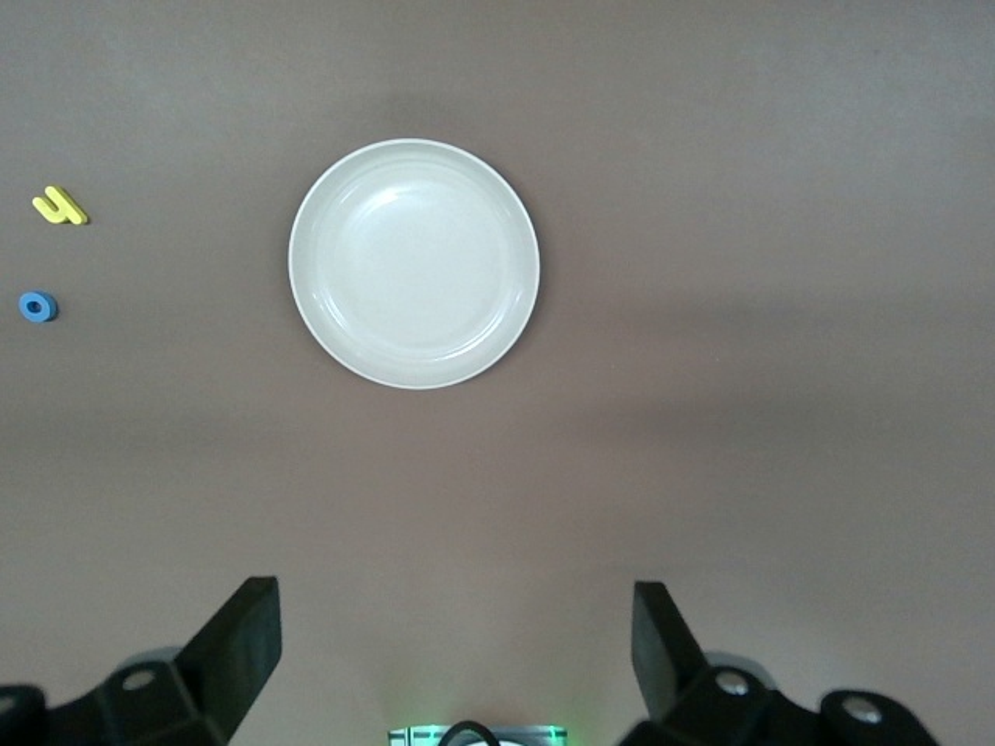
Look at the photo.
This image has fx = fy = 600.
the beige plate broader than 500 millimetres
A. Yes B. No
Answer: B. No
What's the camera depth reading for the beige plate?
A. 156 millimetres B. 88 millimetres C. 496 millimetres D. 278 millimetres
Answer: C. 496 millimetres
